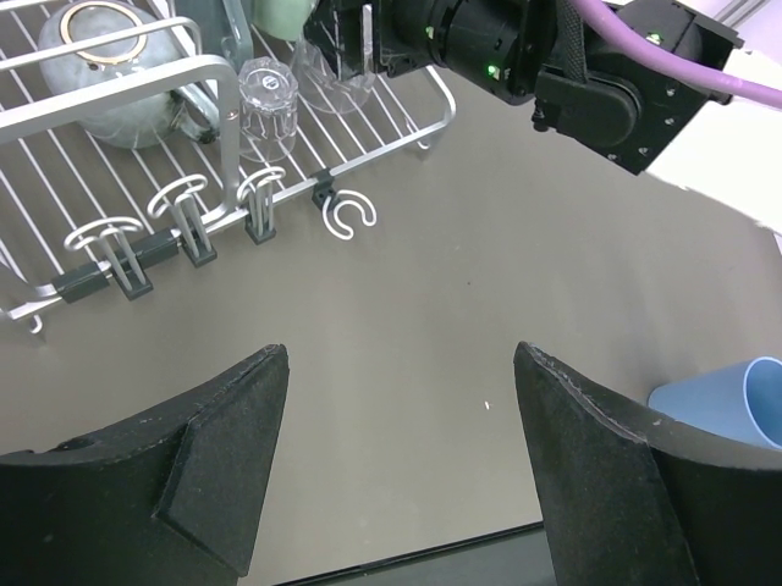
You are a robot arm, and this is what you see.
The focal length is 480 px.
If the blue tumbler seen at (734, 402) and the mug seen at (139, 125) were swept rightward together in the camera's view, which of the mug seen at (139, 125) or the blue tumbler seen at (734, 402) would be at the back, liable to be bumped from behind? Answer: the mug
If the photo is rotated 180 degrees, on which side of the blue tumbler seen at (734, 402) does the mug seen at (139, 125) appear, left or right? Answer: right
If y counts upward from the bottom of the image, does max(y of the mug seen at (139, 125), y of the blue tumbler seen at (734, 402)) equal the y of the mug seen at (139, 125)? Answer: yes
